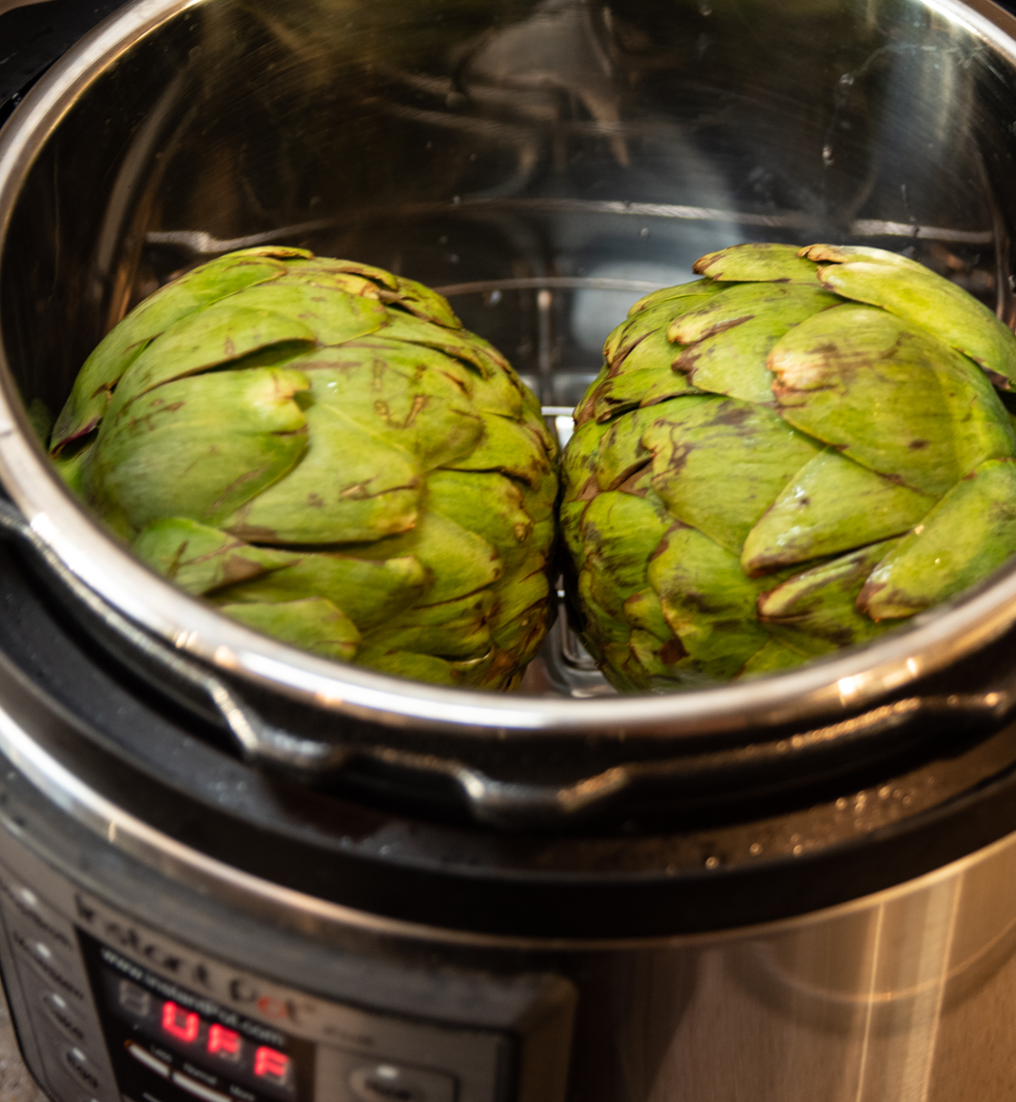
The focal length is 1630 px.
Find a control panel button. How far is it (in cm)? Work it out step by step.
Location: (48, 965)
Edges: (11, 930), (84, 1002)
Span in the image = √((84 − 11)² + (1002 − 930)²) = 103 px
Real span ≈ 1.9 cm
Distance from the camera = focal length × real span ÷ span in the image = 1630 × 1.9 ÷ 103 = 30.1 cm
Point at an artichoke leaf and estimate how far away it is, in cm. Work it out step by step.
Location: (155, 325)
Edges: (52, 435), (270, 245)
Span in the image = √((270 − 52)² + (435 − 245)²) = 289 px
Real span ≈ 6.5 cm
Distance from the camera = focal length × real span ÷ span in the image = 1630 × 6.5 ÷ 289 = 36.7 cm
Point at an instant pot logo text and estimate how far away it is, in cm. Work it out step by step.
Location: (193, 968)
Edges: (76, 913), (312, 1025)
Span in the image = √((312 − 76)² + (1025 − 913)²) = 261 px
Real span ≈ 4.5 cm
Distance from the camera = focal length × real span ÷ span in the image = 1630 × 4.5 ÷ 261 = 28.1 cm
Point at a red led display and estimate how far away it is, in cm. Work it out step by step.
Location: (224, 1044)
Edges: (162, 1013), (289, 1074)
Span in the image = √((289 − 162)² + (1074 − 1013)²) = 141 px
Real span ≈ 2.5 cm
Distance from the camera = focal length × real span ÷ span in the image = 1630 × 2.5 ÷ 141 = 28.9 cm
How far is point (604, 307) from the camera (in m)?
0.50
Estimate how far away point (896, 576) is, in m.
0.33
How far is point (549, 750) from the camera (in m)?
0.26
